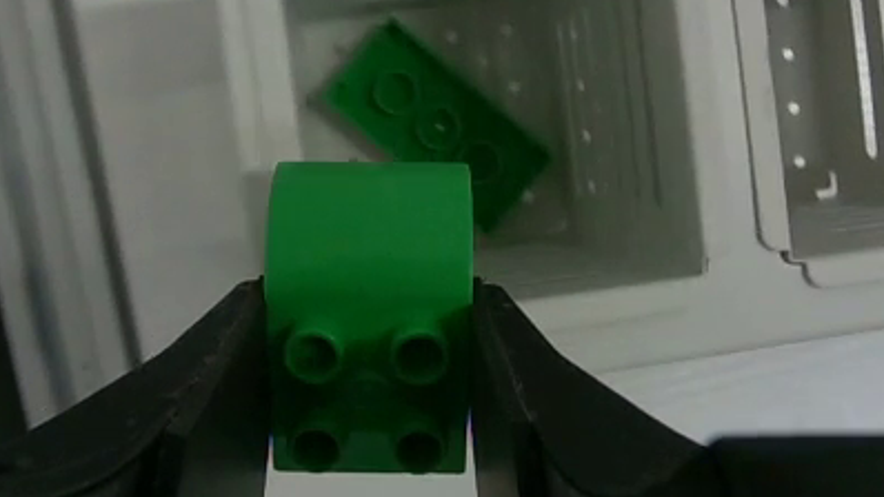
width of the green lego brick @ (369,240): 3 centimeters
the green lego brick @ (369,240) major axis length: 5 centimeters
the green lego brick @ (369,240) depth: 13 centimeters
